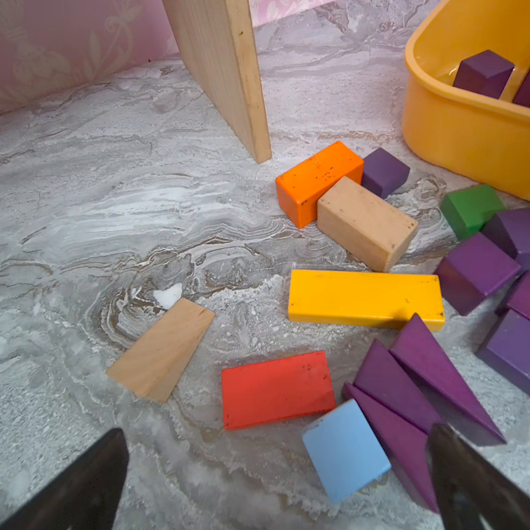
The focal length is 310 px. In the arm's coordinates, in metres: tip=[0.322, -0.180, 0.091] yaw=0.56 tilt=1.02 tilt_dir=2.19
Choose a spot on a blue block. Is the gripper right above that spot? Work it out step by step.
Blue block: at (349, 457)
Where the gripper would land: (292, 450)
Error right in the picture ≈ 0.027 m
Error up in the picture ≈ -0.004 m
Picture right, in the arm's axes = (cos(yaw), sin(yaw)) = (cos(0.56), sin(0.56)) = (0.847, 0.531)
Picture up, in the arm's axes = (-sin(yaw), cos(yaw)) = (-0.531, 0.847)
Move = error right * picture right + error up * picture up = 0.027 * (0.847, 0.531) + (-0.004) * (-0.531, 0.847) = (0.025, 0.011) m
New position = tip + move = (0.322, -0.180) + (0.025, 0.011) = (0.347, -0.169) m
Distance to move = sqrt(0.025^2 + 0.011^2) = 0.027 m
Lined up (within 0.02 m)? 0.027 >= 0.02, so no
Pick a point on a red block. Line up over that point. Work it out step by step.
Red block: at (270, 391)
Where the gripper would land: (292, 450)
Error right in the picture ≈ -0.010 m
Error up in the picture ≈ 0.025 m
Picture right, in the arm's axes = (cos(yaw), sin(yaw)) = (cos(0.56), sin(0.56)) = (0.847, 0.531)
Picture up, in the arm's axes = (-sin(yaw), cos(yaw)) = (-0.531, 0.847)
Move = error right * picture right + error up * picture up = -0.010 * (0.847, 0.531) + 0.025 * (-0.531, 0.847) = (-0.022, 0.016) m
New position = tip + move = (0.322, -0.180) + (-0.022, 0.016) = (0.300, -0.164) m
Distance to move = sqrt((-0.022)^2 + 0.016^2) = 0.027 m
Already lined up (within 0.02 m)? 0.027 >= 0.02, so no
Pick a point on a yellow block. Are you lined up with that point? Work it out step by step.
Yellow block: at (364, 298)
Where the gripper would land: (292, 450)
Error right in the picture ≈ 0.046 m
Error up in the picture ≈ 0.074 m
Picture right, in the arm's axes = (cos(yaw), sin(yaw)) = (cos(0.56), sin(0.56)) = (0.847, 0.531)
Picture up, in the arm's axes = (-sin(yaw), cos(yaw)) = (-0.531, 0.847)
Move = error right * picture right + error up * picture up = 0.046 * (0.847, 0.531) + 0.074 * (-0.531, 0.847) = (0.000, 0.087) m
New position = tip + move = (0.322, -0.180) + (0.000, 0.087) = (0.322, -0.093) m
Distance to move = sqrt(0.000^2 + 0.087^2) = 0.087 m
Lined up (within 0.02 m)? 0.087 >= 0.02, so no
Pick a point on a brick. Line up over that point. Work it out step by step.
Brick: at (475, 268)
Where the gripper would land: (292, 450)
Error right in the picture ≈ 0.108 m
Error up in the picture ≈ 0.081 m
Picture right, in the arm's axes = (cos(yaw), sin(yaw)) = (cos(0.56), sin(0.56)) = (0.847, 0.531)
Picture up, in the arm's axes = (-sin(yaw), cos(yaw)) = (-0.531, 0.847)
Move = error right * picture right + error up * picture up = 0.108 * (0.847, 0.531) + 0.081 * (-0.531, 0.847) = (0.048, 0.126) m
New position = tip + move = (0.322, -0.180) + (0.048, 0.126) = (0.370, -0.054) m
Distance to move = sqrt(0.048^2 + 0.126^2) = 0.135 m
Already lined up (within 0.02 m)? 0.135 >= 0.02, so no
